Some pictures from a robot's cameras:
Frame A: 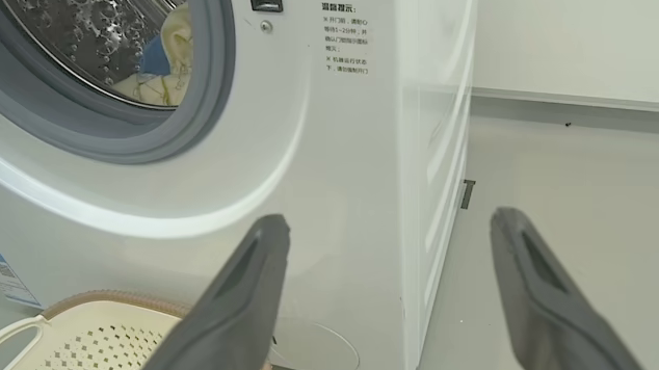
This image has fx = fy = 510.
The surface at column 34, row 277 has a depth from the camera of 70.5 centimeters.
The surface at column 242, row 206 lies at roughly 48.1 centimeters from the camera.
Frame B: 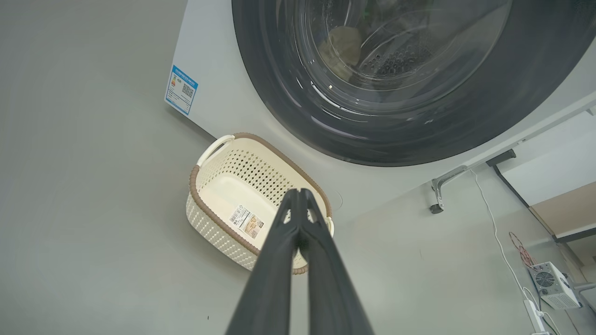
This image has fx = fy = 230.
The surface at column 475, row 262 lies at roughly 118.4 centimeters from the camera.
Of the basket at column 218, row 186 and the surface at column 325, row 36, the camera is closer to the surface at column 325, row 36.
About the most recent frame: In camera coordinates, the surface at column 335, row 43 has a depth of 40.6 centimeters.
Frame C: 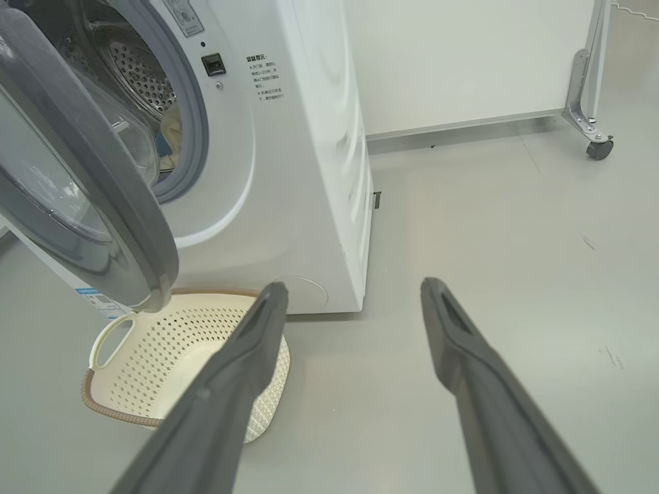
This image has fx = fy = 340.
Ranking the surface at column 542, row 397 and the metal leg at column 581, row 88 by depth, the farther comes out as the metal leg at column 581, row 88.
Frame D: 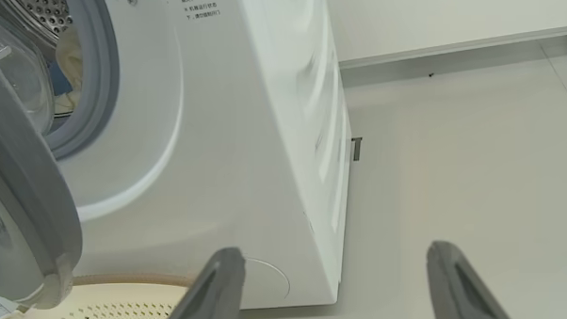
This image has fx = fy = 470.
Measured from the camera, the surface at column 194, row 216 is 54.9 centimeters away.
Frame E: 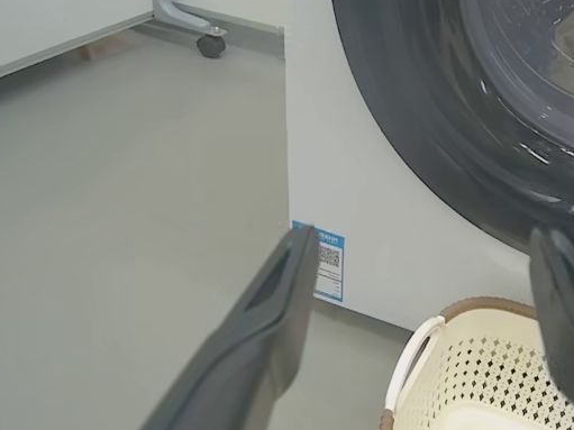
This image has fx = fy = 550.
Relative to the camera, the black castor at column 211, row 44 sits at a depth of 143.7 centimeters.
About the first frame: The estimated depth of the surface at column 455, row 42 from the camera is 53.3 centimeters.
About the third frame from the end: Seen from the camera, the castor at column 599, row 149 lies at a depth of 83.7 centimeters.
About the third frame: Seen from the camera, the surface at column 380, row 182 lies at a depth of 100.2 centimeters.
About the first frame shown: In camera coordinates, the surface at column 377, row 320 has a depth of 50.4 centimeters.
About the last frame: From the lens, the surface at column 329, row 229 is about 63.0 centimeters away.
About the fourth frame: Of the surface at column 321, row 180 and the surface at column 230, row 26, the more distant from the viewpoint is the surface at column 321, row 180.
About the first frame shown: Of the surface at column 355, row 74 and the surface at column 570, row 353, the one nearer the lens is the surface at column 570, row 353.
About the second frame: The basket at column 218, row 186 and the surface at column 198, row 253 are 16.2 centimeters apart.
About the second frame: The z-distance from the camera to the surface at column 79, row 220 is 38.8 centimeters.
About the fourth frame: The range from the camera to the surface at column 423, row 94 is 105.1 centimeters.
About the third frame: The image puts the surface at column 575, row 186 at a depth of 79.9 centimeters.
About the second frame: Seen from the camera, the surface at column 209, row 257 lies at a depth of 47.2 centimeters.
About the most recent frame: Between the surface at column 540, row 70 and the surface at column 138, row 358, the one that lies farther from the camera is the surface at column 138, row 358.
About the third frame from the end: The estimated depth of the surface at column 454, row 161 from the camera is 100.2 centimeters.
